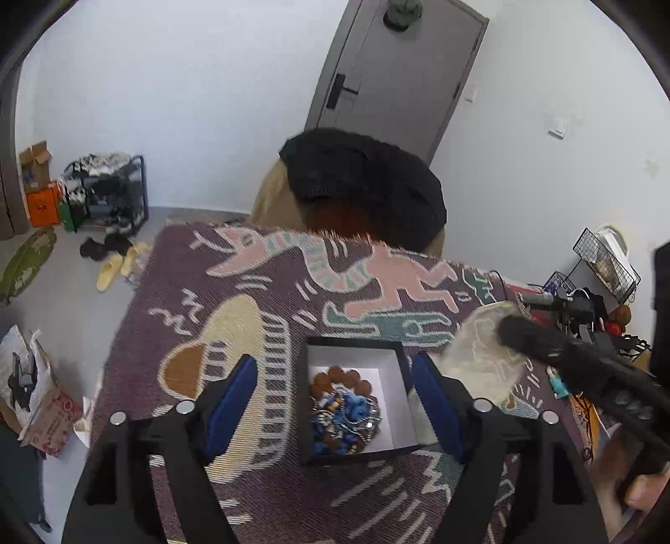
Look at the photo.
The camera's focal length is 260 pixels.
- farther item, the jewelry seen at <343, 410> vs the black garment seen at <364, 183>: The black garment.
- the grey door seen at <401, 75> depth (from camera): 1.128 m.
- farther object (the purple woven blanket seen at <260, 293> | the black box seen at <312, 418>): The purple woven blanket.
- depth to the point at <309, 106>: 1.224 m.
- farther one between the point at <325, 349> and the point at <441, 122>: The point at <441, 122>.
- the point at <256, 75> depth estimate: 1.023 m.
- the point at <470, 155> depth: 1.212 m.
